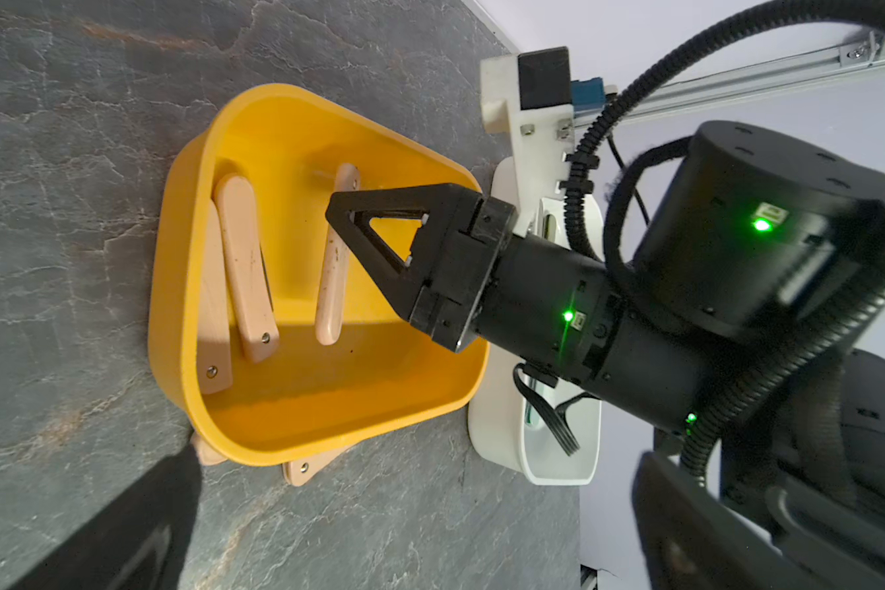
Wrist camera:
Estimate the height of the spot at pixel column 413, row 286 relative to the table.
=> ~12.4 centimeters
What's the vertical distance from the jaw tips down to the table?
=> ~17.6 centimeters
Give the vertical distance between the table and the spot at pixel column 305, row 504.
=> ~0.0 centimeters
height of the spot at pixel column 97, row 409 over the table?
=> ~0.0 centimeters
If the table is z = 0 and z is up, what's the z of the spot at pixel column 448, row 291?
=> ~14.0 centimeters
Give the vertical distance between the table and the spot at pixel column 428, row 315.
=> ~13.0 centimeters
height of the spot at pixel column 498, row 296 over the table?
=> ~15.5 centimeters
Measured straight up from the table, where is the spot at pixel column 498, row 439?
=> ~3.9 centimeters
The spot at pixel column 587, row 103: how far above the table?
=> ~17.9 centimeters
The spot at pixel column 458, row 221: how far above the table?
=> ~14.1 centimeters
